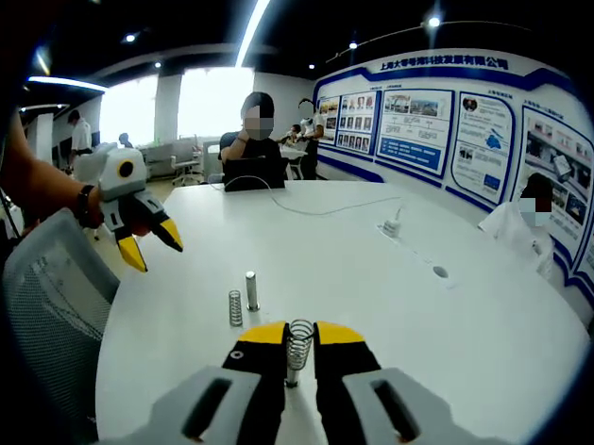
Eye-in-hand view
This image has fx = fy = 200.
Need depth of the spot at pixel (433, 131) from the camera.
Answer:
roughly 170 centimeters
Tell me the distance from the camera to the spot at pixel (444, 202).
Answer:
roughly 176 centimeters
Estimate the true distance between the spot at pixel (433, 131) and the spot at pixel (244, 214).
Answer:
roughly 231 centimeters
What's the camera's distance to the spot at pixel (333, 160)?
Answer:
roughly 385 centimeters
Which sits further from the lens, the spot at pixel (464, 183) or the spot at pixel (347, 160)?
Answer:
the spot at pixel (347, 160)
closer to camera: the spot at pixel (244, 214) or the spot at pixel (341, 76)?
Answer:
the spot at pixel (244, 214)
